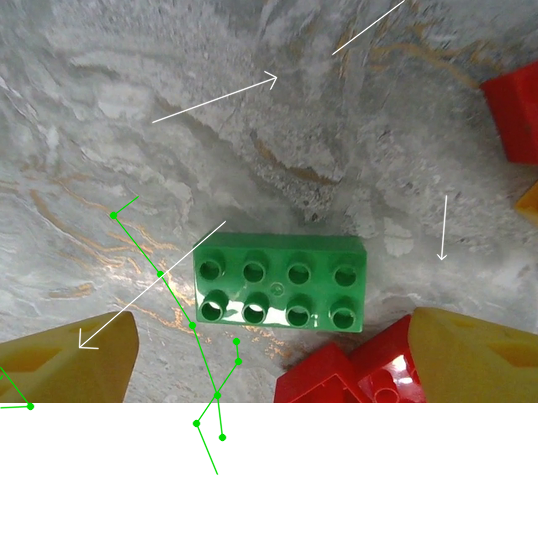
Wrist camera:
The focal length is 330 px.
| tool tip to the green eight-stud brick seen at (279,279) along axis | 2.7 centimeters |
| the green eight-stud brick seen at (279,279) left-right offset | 0.3 centimeters right |
